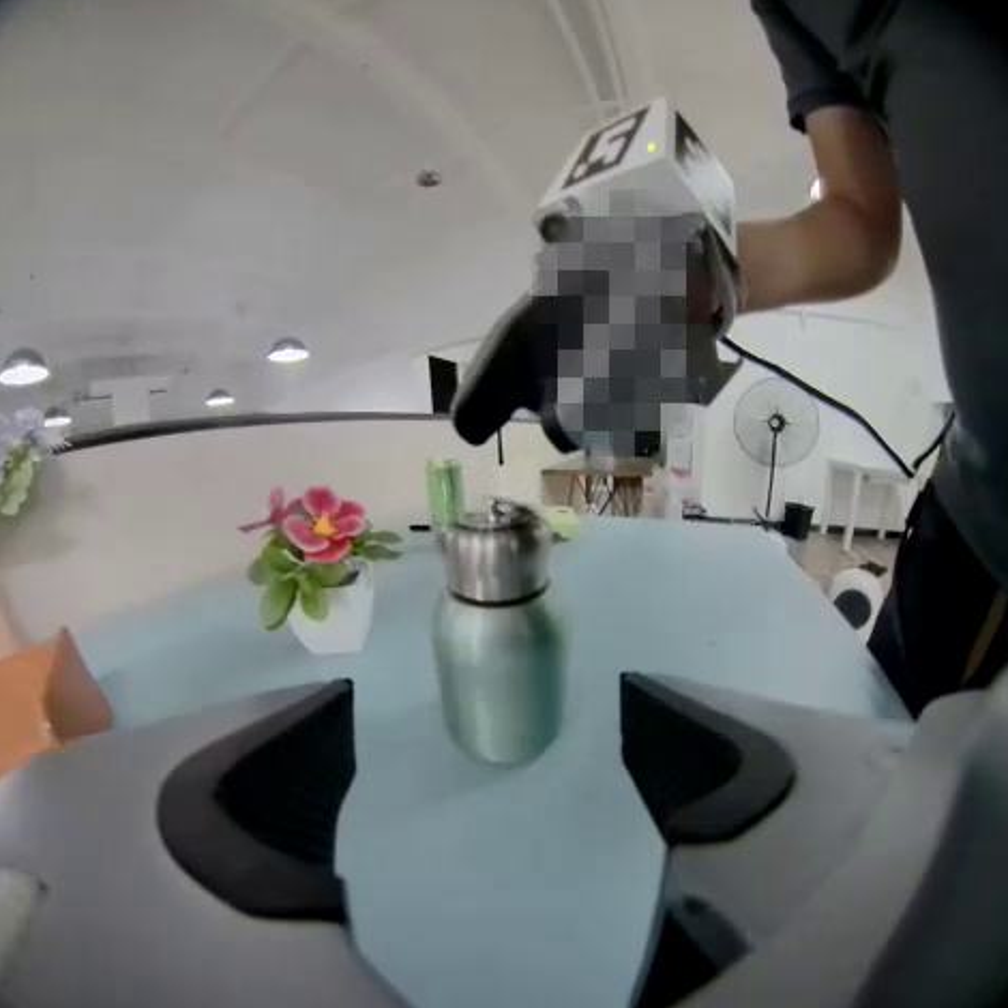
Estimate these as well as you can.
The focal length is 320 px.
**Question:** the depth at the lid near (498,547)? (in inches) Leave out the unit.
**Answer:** 5.1

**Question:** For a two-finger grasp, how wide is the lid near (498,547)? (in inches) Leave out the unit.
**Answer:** 1.7

